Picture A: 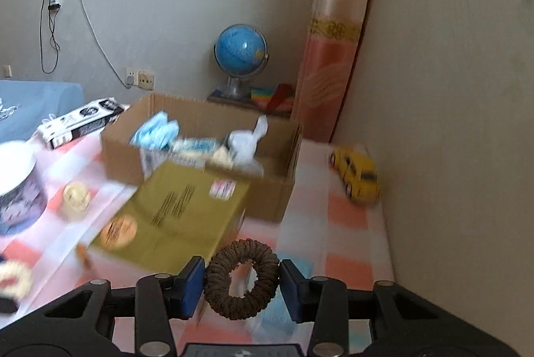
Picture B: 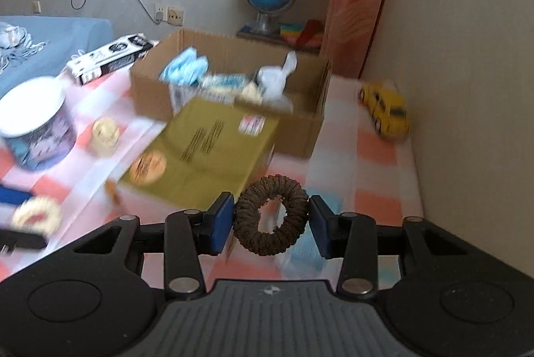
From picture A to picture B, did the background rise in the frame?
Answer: Yes
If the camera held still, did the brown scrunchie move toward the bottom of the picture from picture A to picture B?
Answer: No
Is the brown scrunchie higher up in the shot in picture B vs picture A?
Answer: Yes
